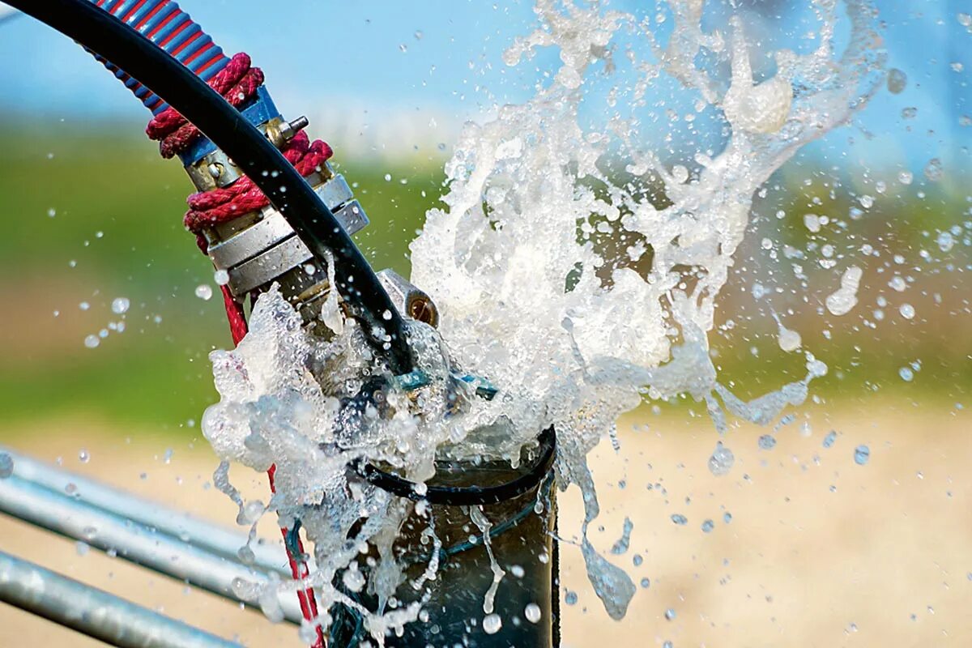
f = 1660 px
How wide should I open the fingers to get around the metal coupling at (282, 247)? Use cm. Format: JSON
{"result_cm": 9.7}
Depth estimate for the metal coupling at (282, 247), please. Use cm. Format: JSON
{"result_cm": 103.7}
